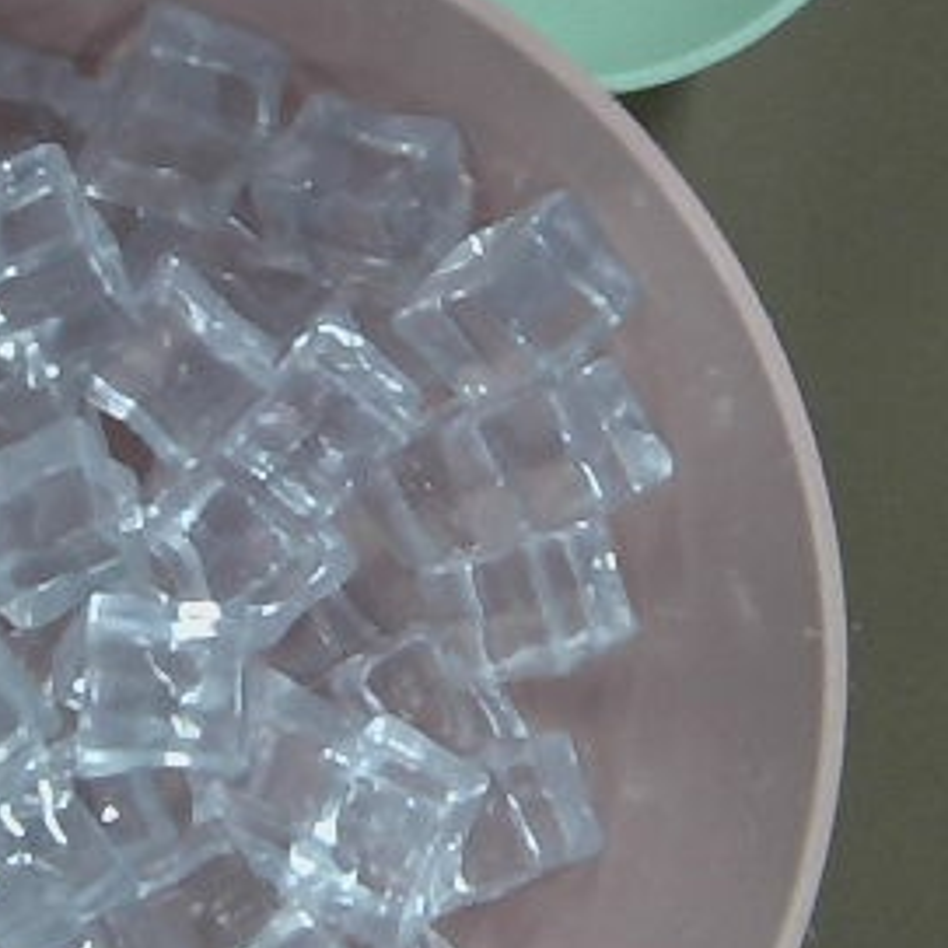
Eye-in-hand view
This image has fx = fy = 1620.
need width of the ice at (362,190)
3.1 cm

